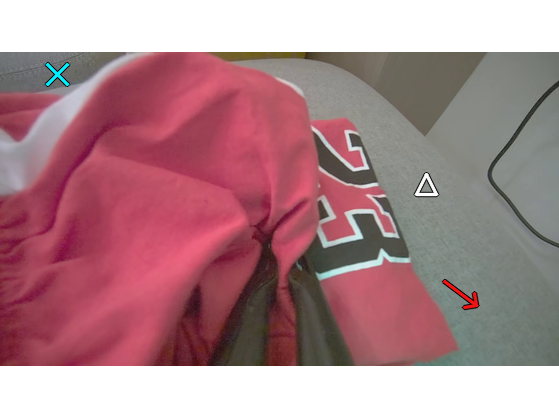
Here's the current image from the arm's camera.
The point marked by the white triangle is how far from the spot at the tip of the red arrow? 96 millimetres
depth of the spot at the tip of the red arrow 125 millimetres
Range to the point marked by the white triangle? 175 millimetres
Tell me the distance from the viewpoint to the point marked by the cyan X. 304 millimetres
